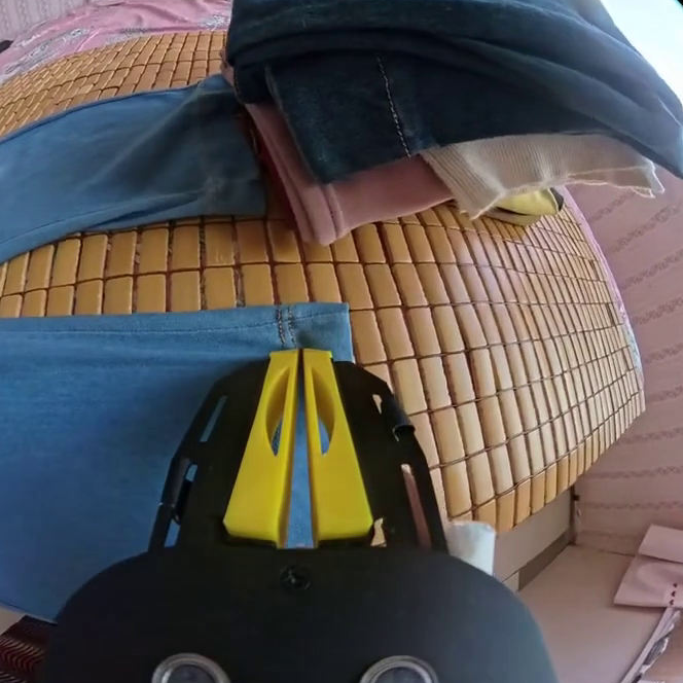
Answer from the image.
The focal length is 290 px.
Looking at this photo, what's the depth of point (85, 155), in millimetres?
I'd estimate 161 mm.

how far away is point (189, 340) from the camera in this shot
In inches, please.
It's roughly 5.9 in from the lens.

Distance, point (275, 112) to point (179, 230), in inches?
Straight line: 4.0 in.

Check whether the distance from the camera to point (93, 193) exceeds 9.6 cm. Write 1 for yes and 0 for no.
1

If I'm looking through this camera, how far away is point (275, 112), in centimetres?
I'd estimate 13.8 cm.

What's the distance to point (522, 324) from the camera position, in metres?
I'd say 0.256 m.

